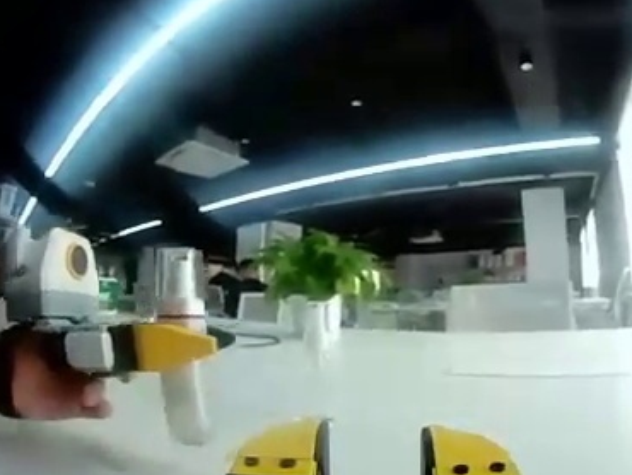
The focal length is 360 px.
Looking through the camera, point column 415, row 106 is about 324 centimeters away.
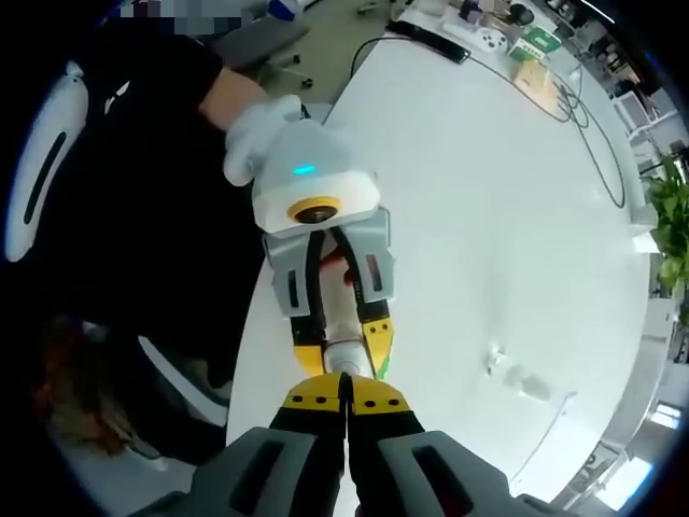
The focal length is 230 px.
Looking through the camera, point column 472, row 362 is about 23 centimeters away.
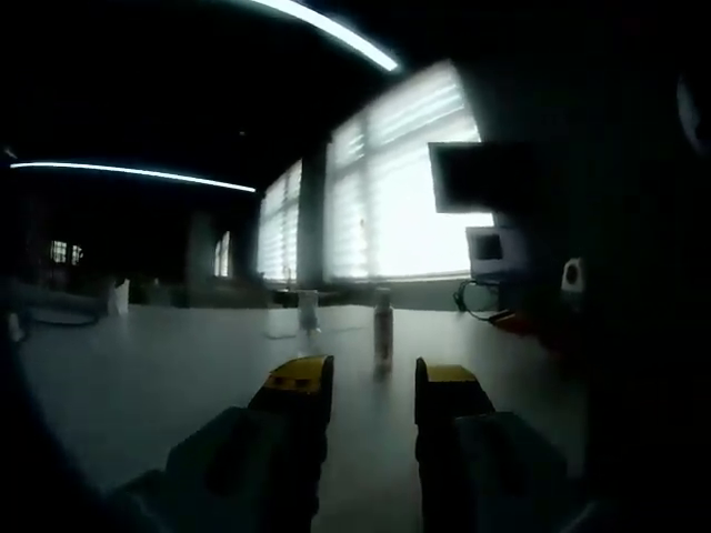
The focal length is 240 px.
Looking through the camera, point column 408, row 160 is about 181 centimeters away.
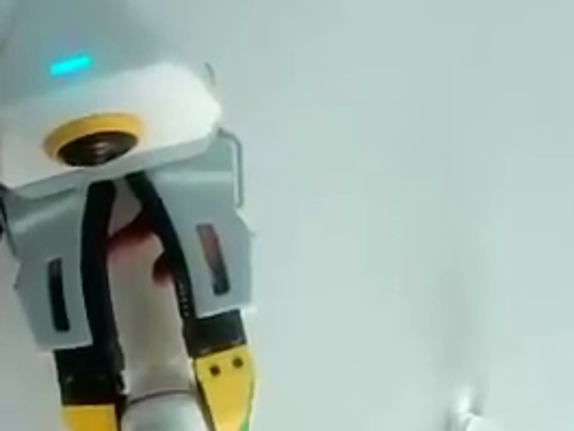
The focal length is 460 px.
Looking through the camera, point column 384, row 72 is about 28 centimeters away.
